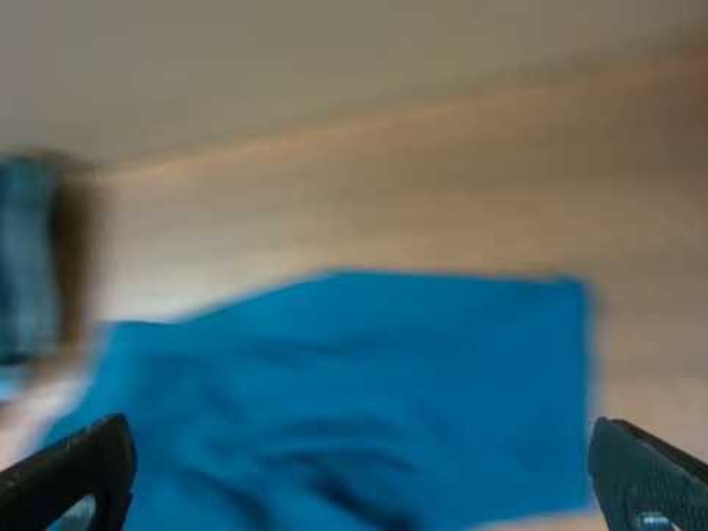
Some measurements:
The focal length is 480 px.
What depth does the camera see point [409, 148] at, in mm? Just the number.
462
What depth does the camera see point [503, 180] at, in mm? Just the number.
422
What depth does the camera see point [3, 109] at, in mm? Just the number.
452
What depth does the camera see point [99, 441] at, in mm? Just the number.
83
What depth does the camera see point [127, 332] at, in mm? Just the number.
483
What depth does the camera see point [602, 384] at, in mm? Just the number.
344
How far is point [121, 325] from me, looking through this camera, in mm? Just the number.
488
Between point [409, 148] and point [503, 180], how far is it, in mm? Just the number.
97
